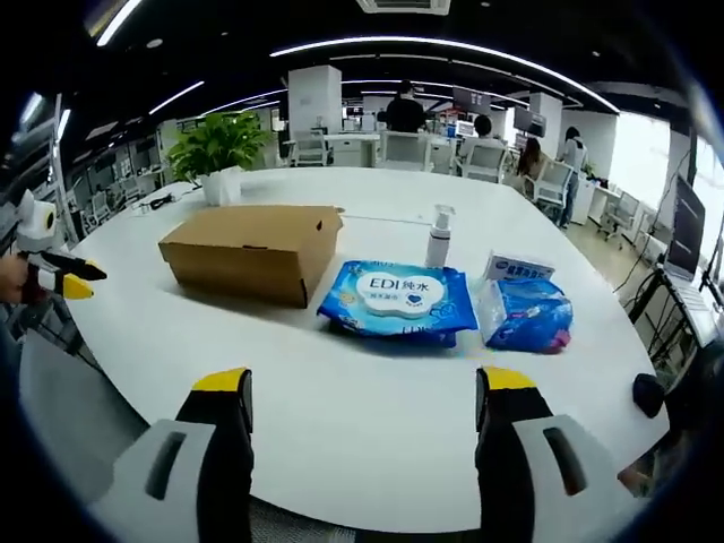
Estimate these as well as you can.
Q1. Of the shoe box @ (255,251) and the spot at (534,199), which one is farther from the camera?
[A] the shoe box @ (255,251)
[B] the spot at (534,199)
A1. B

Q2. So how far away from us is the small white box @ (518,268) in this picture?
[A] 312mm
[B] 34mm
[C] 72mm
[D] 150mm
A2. A

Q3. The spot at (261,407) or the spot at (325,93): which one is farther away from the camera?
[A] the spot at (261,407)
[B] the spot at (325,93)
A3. B

